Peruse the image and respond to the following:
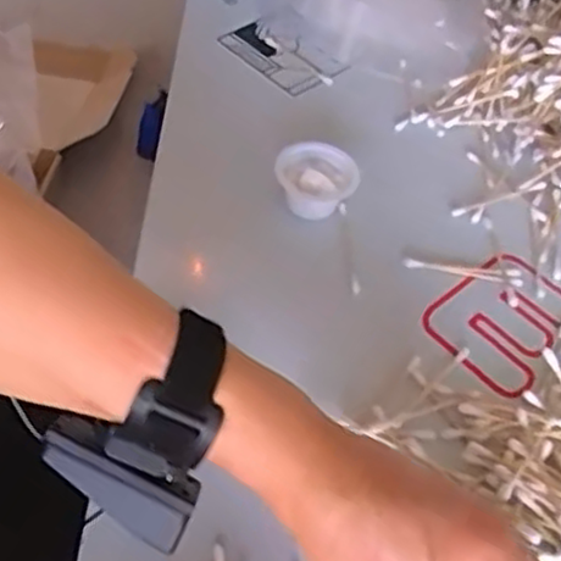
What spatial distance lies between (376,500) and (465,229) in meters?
0.263

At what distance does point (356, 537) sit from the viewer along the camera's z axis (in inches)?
12.98

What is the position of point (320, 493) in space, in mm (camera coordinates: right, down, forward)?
(14, 81, 330)

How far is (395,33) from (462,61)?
0.057 metres

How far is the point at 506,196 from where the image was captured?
0.565m

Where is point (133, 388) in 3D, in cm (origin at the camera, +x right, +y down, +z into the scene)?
(-5.7, 4.1, 31.5)

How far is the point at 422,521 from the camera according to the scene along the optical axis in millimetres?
328

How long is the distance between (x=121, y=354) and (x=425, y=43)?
1.432 ft

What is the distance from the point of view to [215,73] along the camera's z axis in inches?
24.72

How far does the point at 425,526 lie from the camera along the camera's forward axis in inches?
12.88

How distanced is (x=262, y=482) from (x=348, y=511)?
0.112 feet

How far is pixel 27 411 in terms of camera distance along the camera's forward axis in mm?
363

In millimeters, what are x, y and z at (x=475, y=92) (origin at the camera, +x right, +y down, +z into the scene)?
(144, -141, 608)

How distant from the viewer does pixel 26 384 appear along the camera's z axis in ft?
1.044

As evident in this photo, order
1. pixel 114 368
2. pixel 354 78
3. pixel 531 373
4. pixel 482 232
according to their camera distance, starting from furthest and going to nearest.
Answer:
pixel 354 78
pixel 482 232
pixel 531 373
pixel 114 368

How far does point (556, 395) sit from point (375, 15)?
34.1 centimetres

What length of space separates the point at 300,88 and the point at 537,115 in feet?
0.568

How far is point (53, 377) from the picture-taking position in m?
0.310

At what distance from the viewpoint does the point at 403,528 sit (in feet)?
1.075

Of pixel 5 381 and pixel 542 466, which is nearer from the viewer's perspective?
pixel 5 381

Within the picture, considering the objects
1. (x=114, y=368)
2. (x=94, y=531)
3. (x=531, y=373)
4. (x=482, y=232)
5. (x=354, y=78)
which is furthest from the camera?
(x=354, y=78)

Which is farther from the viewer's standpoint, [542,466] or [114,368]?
[542,466]
